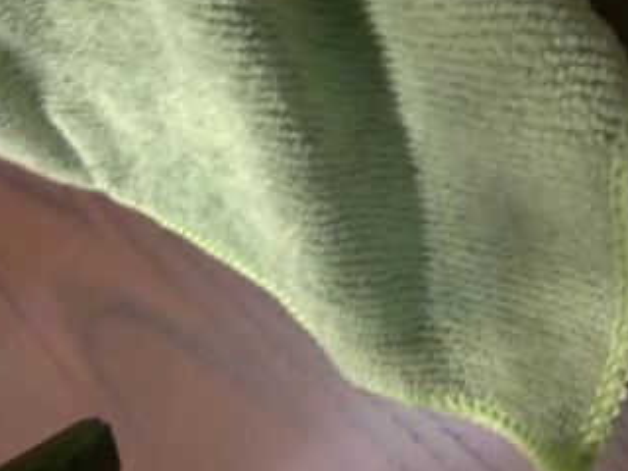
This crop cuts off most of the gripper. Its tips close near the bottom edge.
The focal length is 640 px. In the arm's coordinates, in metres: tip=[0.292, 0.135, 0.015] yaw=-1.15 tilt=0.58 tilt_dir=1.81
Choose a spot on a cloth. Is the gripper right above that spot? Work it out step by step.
Cloth: at (295, 57)
Spot straight below the gripper: (469, 388)
Gap right in the image ~ -0.025 m
Gap up in the image ~ 0.057 m
Image right, in the arm's axes = (cos(yaw), sin(yaw)) = (cos(-1.15), sin(-1.15)) = (0.408, -0.913)
Image up, in the arm's axes = (-sin(yaw), cos(yaw)) = (0.913, 0.408)
Move = gap right * image right + gap up * image up = -0.025 * (0.408, -0.913) + 0.057 * (0.913, 0.408) = (0.042, 0.046) m
Target = tip + move = (0.292, 0.135) + (0.042, 0.046) = (0.334, 0.181) m
Distance to move = sqrt(0.042**2 + 0.046**2) = 0.062 m
Lined up (within 0.02 m)? 0.062 >= 0.02, so no
